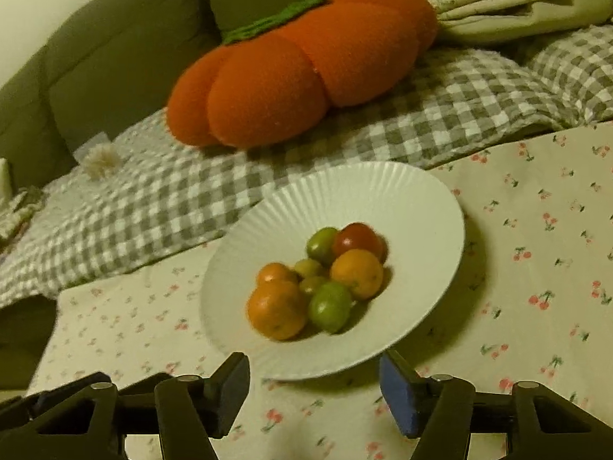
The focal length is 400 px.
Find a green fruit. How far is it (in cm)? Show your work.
Position in the image: (330, 306)
Edge pixels: (320, 328), (341, 285)
Apparent span = √((341 - 320)² + (328 - 285)²) = 48 px
Physical span ≈ 3.1 cm
Depth = focal length × physical span / apparent span = 400 × 3.1 / 48 = 25.8 cm
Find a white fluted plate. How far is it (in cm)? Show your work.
Position in the image: (407, 206)
Edge pixels: (223, 352), (443, 184)
Apparent span = √((443 - 223)² + (352 - 184)²) = 277 px
Physical span ≈ 20.0 cm
Depth = focal length × physical span / apparent span = 400 × 20.0 / 277 = 28.9 cm
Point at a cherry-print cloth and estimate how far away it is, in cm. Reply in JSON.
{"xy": [595, 283], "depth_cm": 21.2}
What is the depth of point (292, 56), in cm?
34.4
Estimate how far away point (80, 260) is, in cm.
48.7
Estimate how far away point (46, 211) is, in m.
0.791
